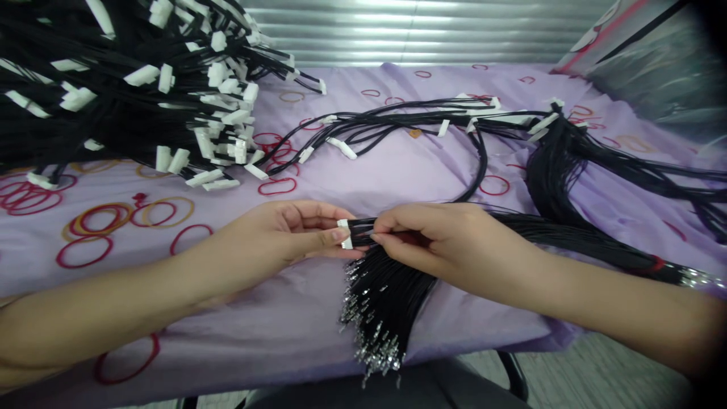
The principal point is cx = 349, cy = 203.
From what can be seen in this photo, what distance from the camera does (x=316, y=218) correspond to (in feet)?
0.520

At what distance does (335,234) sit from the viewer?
13.8 centimetres

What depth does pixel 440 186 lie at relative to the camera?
20.9cm

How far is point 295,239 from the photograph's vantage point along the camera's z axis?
0.116 meters

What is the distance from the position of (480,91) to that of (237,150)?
0.452m

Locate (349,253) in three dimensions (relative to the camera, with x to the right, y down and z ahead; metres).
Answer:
(0.000, 0.054, 0.147)

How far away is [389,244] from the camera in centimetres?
13.3

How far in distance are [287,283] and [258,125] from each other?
278mm

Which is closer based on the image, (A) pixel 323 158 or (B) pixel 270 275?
(B) pixel 270 275

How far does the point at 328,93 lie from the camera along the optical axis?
319 millimetres

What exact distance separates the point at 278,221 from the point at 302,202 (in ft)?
0.094

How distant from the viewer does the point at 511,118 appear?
259mm

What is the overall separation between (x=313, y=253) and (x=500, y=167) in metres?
0.260

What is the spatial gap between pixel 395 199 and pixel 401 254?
8.8 centimetres

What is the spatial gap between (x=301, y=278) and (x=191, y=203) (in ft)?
0.499

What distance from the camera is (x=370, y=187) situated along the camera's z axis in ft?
0.663

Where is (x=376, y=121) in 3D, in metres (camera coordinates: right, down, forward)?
(0.041, -0.167, 0.271)

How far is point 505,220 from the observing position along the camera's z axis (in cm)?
17.7

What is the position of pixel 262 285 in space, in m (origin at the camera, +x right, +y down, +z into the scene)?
(-0.069, 0.087, 0.143)
